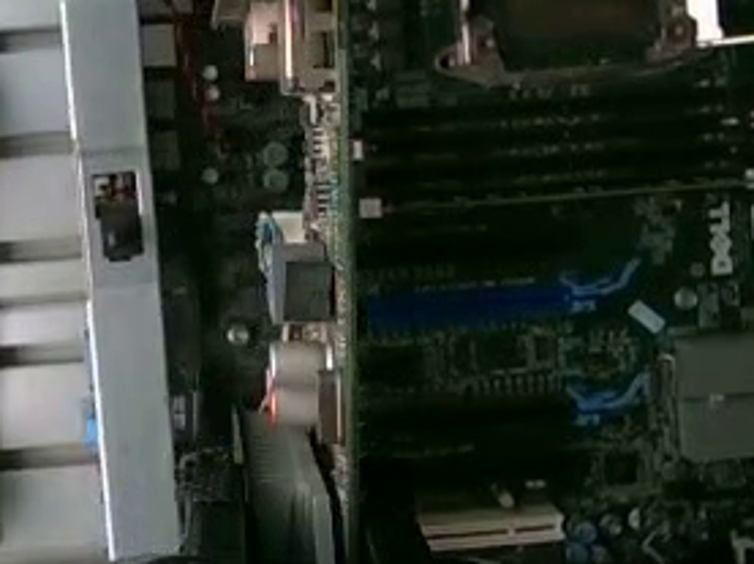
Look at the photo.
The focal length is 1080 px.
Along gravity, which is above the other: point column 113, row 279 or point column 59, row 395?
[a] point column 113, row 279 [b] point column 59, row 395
[a]

